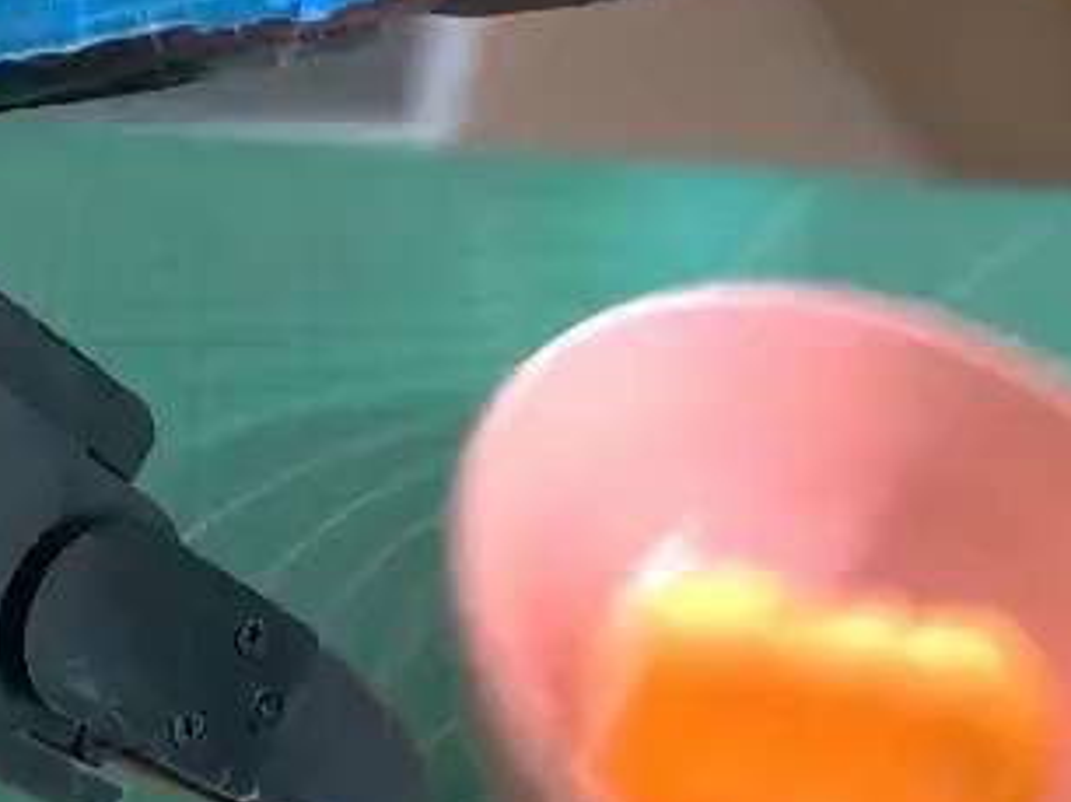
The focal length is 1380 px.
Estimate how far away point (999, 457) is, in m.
0.362
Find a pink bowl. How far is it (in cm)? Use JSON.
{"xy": [845, 443], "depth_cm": 37.3}
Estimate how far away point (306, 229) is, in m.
0.504
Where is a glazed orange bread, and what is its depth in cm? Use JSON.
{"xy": [859, 744], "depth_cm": 30.8}
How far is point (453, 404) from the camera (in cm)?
44.6
